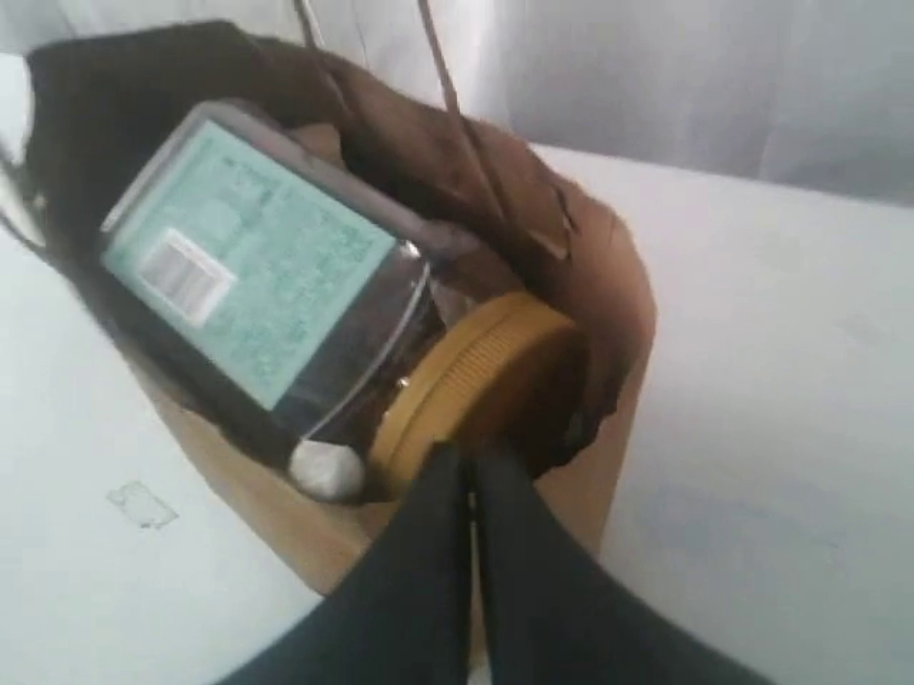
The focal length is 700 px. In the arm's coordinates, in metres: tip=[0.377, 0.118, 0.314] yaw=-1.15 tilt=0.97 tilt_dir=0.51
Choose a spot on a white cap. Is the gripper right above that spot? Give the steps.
White cap: pixel (327, 471)
Spot straight below the gripper: below the picture
Gap right in the picture ≈ -0.042 m
Gap up in the picture ≈ 0.032 m
Picture right, in the arm's axes = (cos(yaw), sin(yaw)) = (cos(-1.15), sin(-1.15)) = (0.408, -0.913)
Picture up, in the arm's axes = (-sin(yaw), cos(yaw)) = (0.913, 0.408)
Move = gap right × picture right + gap up × picture up = -0.042 × (0.408, -0.913) + 0.032 × (0.913, 0.408) = (0.012, 0.051) m
Target = tip + move = (0.377, 0.118) + (0.012, 0.051) = (0.389, 0.169) m
Length of the move = √(0.012² + 0.051²) = 0.052 m
Lined up (within 0.02 m)? 0.052 ≥ 0.02, so no
